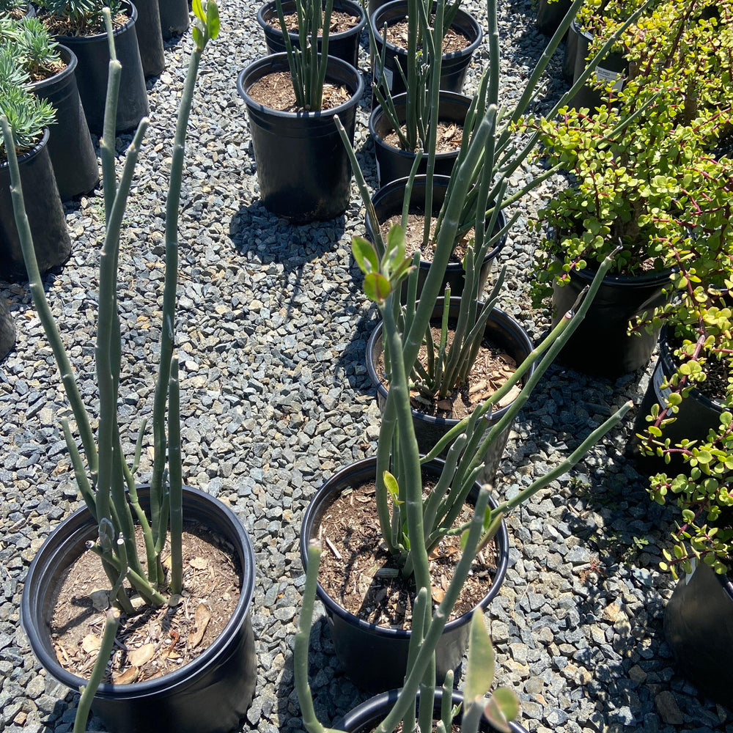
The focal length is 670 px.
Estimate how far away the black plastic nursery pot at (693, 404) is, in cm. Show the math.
Edge pixels: (672, 330), (635, 459)
True size ≈ 35.9 cm
Apparent size = √((672 − 635)² + (459 − 330)²) = 134 px
Distance = focal length × true size ÷ apparent size = 670 × 35.9 ÷ 134 = 179.5 cm
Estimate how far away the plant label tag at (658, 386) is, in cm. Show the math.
Edge pixels: (659, 361), (662, 408)
True size ≈ 12.9 cm
Apparent size = √((662 − 659)² + (408 − 361)²) = 47 px
Distance = focal length × true size ÷ apparent size = 670 × 12.9 ÷ 47 = 183.9 cm
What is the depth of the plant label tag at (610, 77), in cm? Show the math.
Edge pixels: (594, 74), (623, 83)
True size ≈ 13.0 cm
Apparent size = √((623 − 594)² + (83 − 74)²) = 30 px
Distance = focal length × true size ÷ apparent size = 670 × 13.0 ÷ 30 = 290.3 cm
